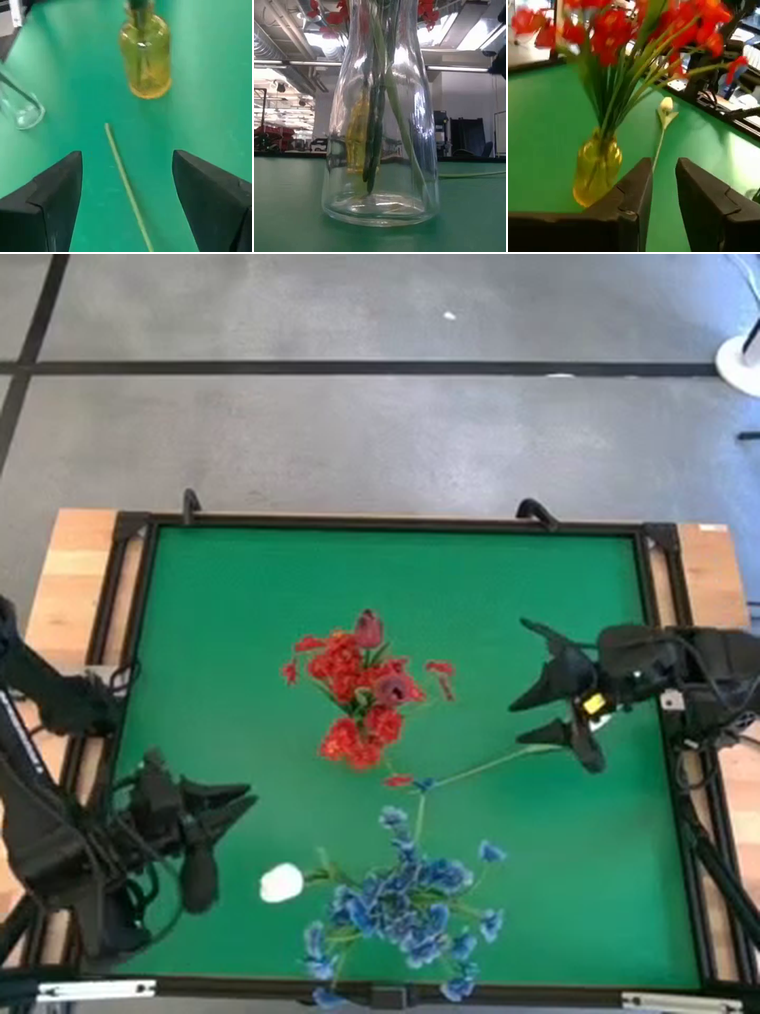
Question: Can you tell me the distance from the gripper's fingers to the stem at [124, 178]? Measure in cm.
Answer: 17.3 cm

